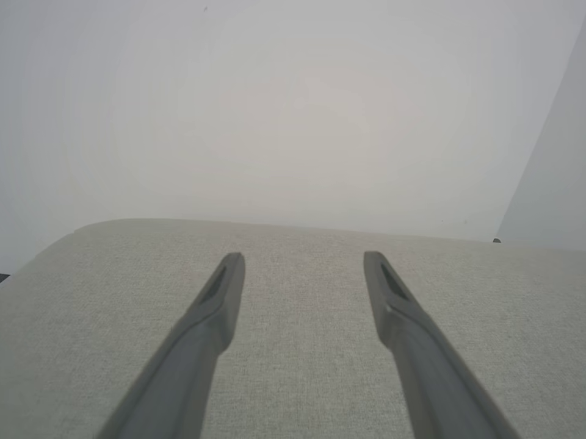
**In terms of distance from the camera, does point <320, 296> exceed point <166, 20>? Format: JSON**
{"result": false}

**please estimate depth for point <282, 414>
(Unit: inches) Format: JSON**
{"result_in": 8.8}

**Is it point <317, 63> or point <397, 413> that's farther from the camera? Format: JSON**
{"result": "point <317, 63>"}

**Please give distance of point <282, 414> from point <260, 145>. (Unit: inches) Format: JSON**
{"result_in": 22.1}

**Could you estimate how far point <382, 393> is from the camera? (Unit: inches) Format: JSON**
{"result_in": 9.4}

**What's the distance from my viewpoint to point <260, 145>? (Unit: inches) Format: JSON**
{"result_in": 27.0}

